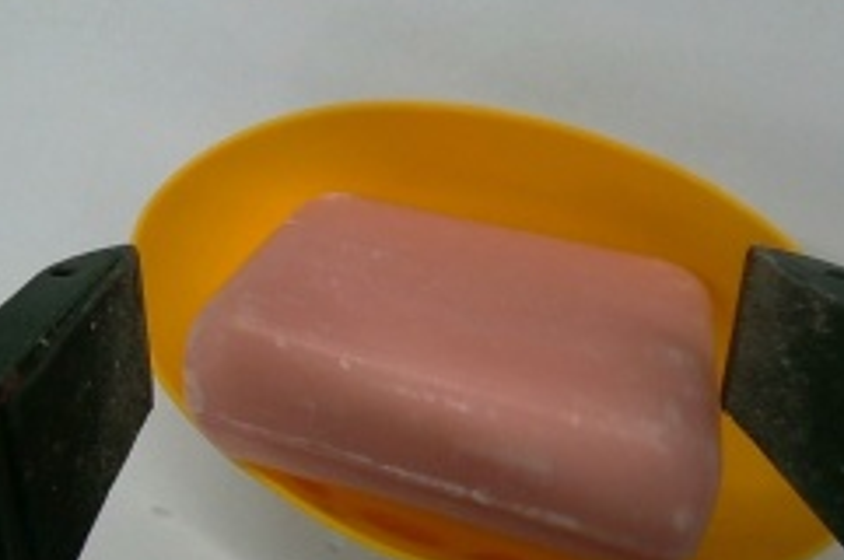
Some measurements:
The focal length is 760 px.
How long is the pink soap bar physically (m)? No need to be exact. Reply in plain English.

Tip to tip, the pink soap bar measures about 0.07 m.

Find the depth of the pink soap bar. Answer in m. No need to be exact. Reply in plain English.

The range from the camera to the pink soap bar is 0.11 m.

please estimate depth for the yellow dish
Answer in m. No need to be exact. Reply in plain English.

The yellow dish sits 0.14 m from the camera.

